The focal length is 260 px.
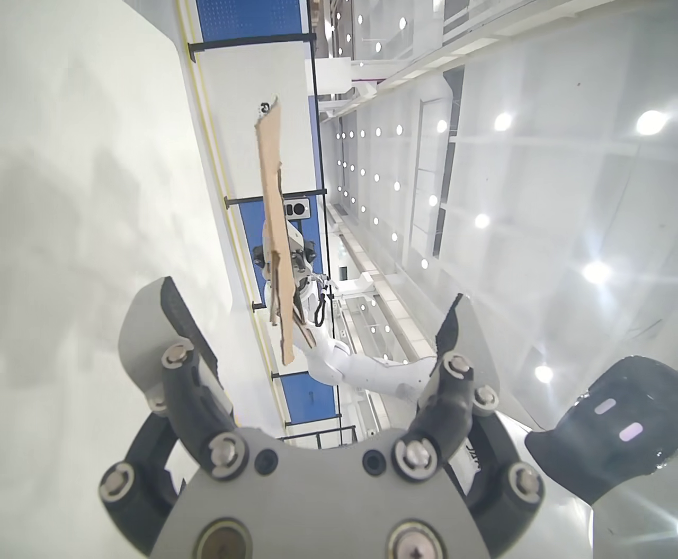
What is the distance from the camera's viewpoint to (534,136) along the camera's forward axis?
3.273 meters

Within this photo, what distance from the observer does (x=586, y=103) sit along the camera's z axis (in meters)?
2.623

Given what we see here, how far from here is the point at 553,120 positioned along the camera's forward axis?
2.992 metres

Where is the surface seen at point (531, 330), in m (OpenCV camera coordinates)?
(3.167, 0.699, 3.747)

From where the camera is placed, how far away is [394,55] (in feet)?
16.815

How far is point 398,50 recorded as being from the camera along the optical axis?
4.995 metres

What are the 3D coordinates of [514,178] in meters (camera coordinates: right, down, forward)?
(2.850, -1.590, 3.651)

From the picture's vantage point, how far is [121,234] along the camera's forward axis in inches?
10.99

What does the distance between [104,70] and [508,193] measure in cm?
482.9

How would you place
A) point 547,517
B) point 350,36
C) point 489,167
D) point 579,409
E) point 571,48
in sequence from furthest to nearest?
1. point 350,36
2. point 489,167
3. point 571,48
4. point 579,409
5. point 547,517

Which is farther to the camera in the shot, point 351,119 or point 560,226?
point 351,119

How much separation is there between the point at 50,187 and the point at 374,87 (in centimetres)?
741.1

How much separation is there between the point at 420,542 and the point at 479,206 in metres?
5.228

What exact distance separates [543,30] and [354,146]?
5.118 metres

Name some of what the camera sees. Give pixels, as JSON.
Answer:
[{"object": "carton", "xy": [274, 226]}]

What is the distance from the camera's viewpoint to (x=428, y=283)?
5.857 metres

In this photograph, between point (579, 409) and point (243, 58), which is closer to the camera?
point (579, 409)

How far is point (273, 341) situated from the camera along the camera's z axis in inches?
164.21
